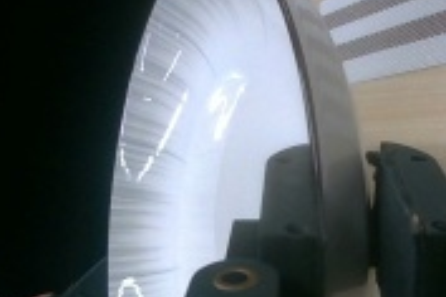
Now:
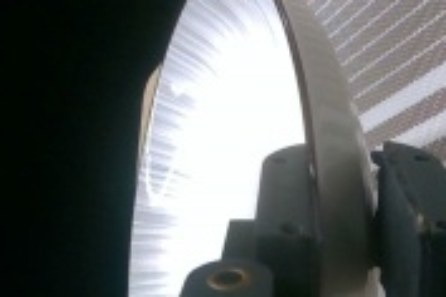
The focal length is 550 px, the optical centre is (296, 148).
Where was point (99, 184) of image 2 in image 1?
out of view
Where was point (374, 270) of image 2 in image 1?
on the gripper
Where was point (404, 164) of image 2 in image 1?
on the gripper
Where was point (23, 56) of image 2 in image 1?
out of view
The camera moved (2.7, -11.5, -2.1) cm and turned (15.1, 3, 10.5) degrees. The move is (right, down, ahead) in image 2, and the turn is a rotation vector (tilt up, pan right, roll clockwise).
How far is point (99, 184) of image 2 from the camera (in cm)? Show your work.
Same point in image 1: out of view, so can't triangulate
Depth by eye ~ 137.4 cm
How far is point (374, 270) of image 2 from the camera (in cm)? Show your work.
Same point in image 1: it moves with the camera, so can't triangulate
Depth by eye ~ 9.5 cm
